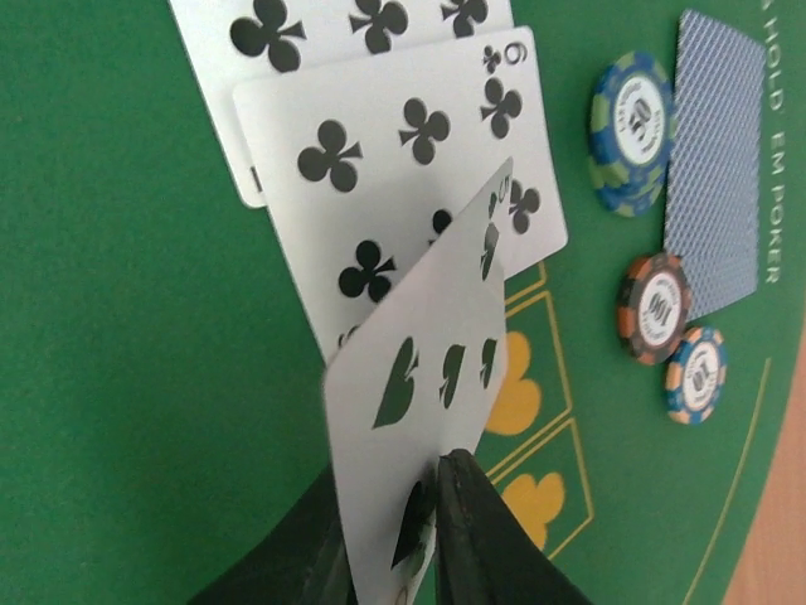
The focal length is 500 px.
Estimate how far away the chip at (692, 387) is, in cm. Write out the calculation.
Real span ≈ 4.0 cm
Endpoints: (684, 423), (708, 326)
Apparent span = √((708 − 684)² + (423 − 326)²) = 100 px
Depth = focal length × real span / apparent span = 500 × 4.0 / 100 = 20.0 cm
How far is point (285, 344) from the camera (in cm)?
10.4
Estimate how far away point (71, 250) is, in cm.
8.2
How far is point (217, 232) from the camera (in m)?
0.09
